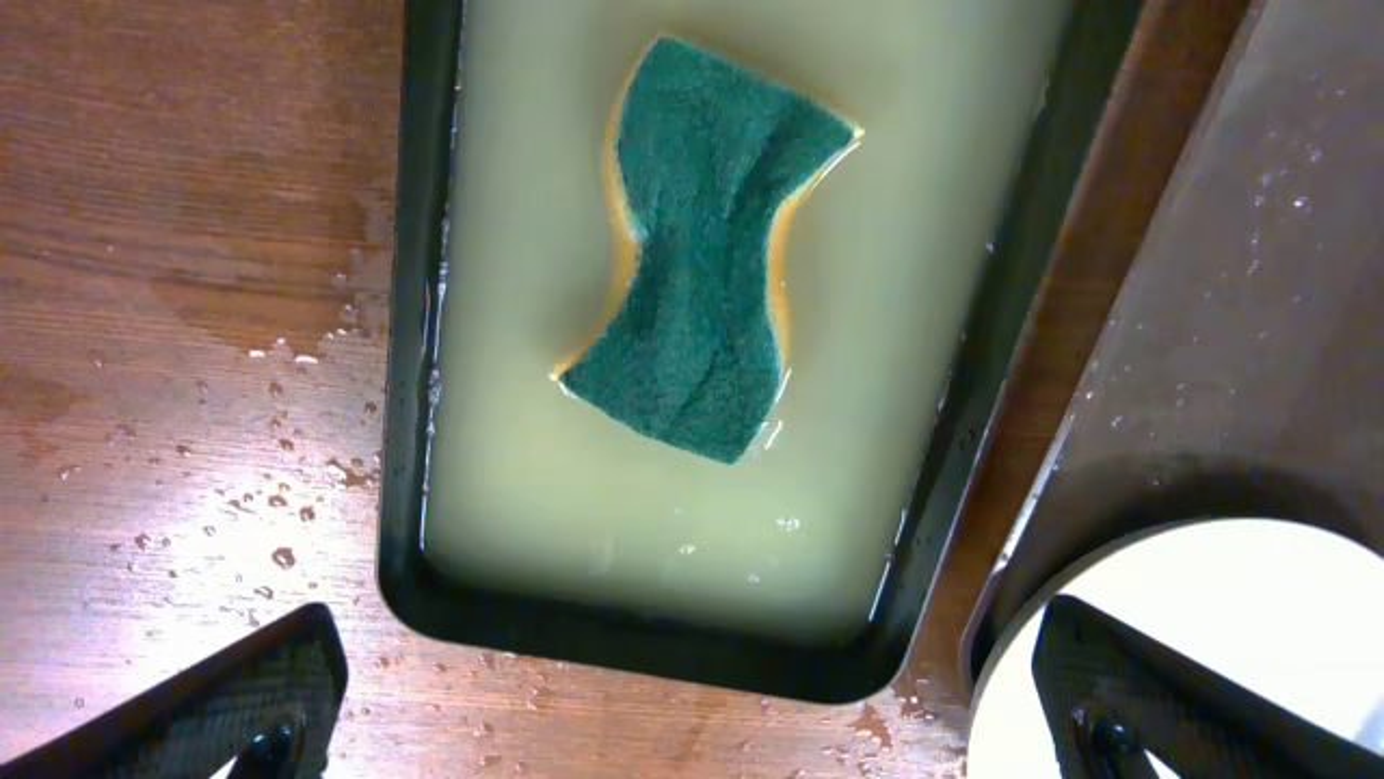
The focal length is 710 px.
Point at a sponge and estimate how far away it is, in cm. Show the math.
Position in the image: (723, 143)
Edges: (642, 433), (750, 73)
Size in the image = √((750 - 642)² + (433 - 73)²) = 376 px
Real size ≈ 12.1 cm
Distance = focal length · real size / size in the image = 710 · 12.1 / 376 = 22.8 cm
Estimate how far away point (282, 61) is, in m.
0.228
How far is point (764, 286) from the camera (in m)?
0.230
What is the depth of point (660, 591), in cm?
28.3
